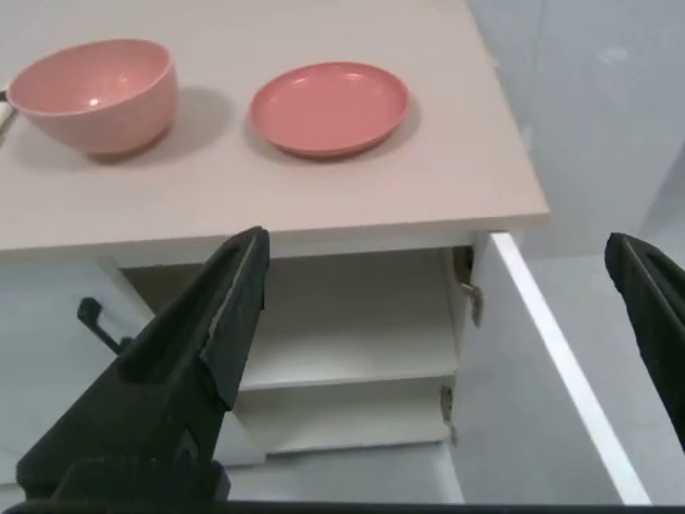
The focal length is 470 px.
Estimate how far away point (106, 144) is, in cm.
43.3
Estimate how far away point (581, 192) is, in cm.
122.3
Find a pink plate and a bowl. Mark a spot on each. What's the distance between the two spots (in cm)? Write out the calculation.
Pink plate: at (330, 107), depth ≈ 53.1 cm
Bowl: at (96, 93), depth ≈ 49.4 cm
Difference in the image plane ≈ 24.4 cm
Depth difference = 53.1 − 49.4 = 3.7 cm
Straight-line distance = √(difference in the image plane² + depth difference²) = √(24.4² + 3.7²) = 24.7 cm
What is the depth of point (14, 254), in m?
0.389
